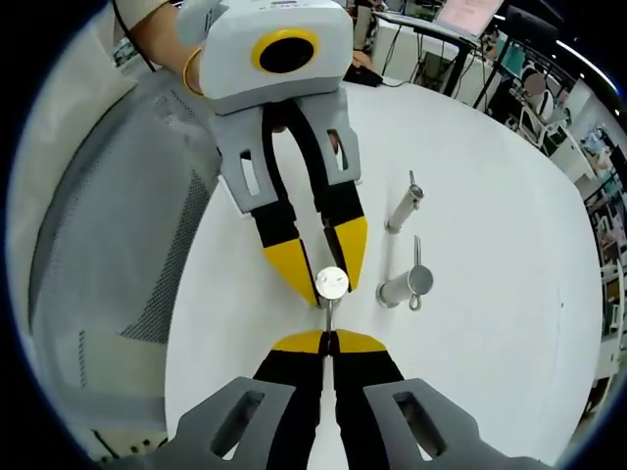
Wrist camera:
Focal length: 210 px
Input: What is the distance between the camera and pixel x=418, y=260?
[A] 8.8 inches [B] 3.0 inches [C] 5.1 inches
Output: [C]
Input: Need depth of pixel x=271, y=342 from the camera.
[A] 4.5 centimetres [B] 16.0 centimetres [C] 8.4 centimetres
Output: [B]
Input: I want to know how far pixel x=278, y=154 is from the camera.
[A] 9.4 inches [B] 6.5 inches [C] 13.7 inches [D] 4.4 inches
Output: [A]
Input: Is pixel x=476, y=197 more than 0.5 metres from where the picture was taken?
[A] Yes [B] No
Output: [B]
